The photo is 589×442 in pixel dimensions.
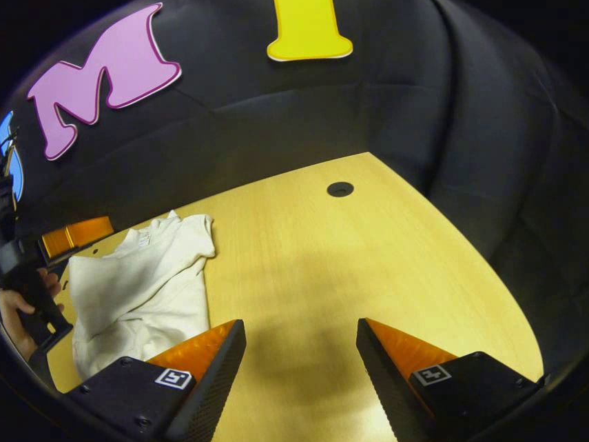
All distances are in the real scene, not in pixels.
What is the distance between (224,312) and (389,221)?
312 mm

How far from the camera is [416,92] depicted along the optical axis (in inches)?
16.14

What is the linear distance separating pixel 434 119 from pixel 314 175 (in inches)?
15.25

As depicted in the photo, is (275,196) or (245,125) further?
(275,196)

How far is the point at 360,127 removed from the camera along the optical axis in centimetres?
48.6

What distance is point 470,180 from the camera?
1.474 ft

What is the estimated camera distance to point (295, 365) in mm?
206

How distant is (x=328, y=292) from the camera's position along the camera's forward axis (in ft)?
0.92

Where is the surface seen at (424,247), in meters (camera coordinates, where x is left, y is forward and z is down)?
(-0.200, 0.299, 0.045)

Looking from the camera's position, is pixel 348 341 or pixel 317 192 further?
pixel 317 192

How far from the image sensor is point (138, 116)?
29.8 cm

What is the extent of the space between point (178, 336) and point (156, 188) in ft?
1.28

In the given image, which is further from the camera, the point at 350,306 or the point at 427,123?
the point at 427,123

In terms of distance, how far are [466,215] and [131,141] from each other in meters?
0.87

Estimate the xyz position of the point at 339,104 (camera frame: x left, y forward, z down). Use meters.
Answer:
(-0.100, 0.423, -0.295)

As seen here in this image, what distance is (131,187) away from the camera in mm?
423

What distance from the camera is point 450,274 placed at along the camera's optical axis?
0.25 meters
